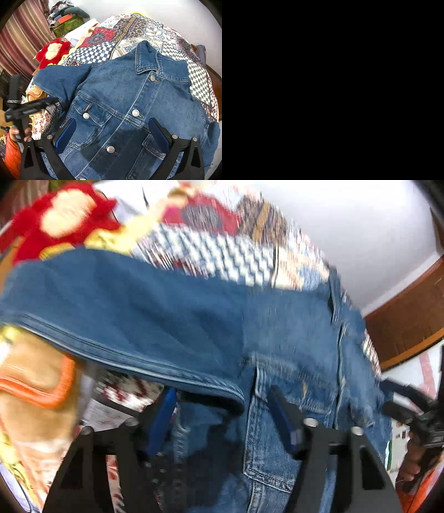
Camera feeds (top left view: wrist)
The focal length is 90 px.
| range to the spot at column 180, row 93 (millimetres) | 180 |
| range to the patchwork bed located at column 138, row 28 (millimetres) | 367 |
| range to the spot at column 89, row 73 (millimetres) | 271 |
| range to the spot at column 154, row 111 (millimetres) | 177 |
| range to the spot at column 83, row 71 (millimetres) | 263 |
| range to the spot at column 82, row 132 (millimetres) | 189 |
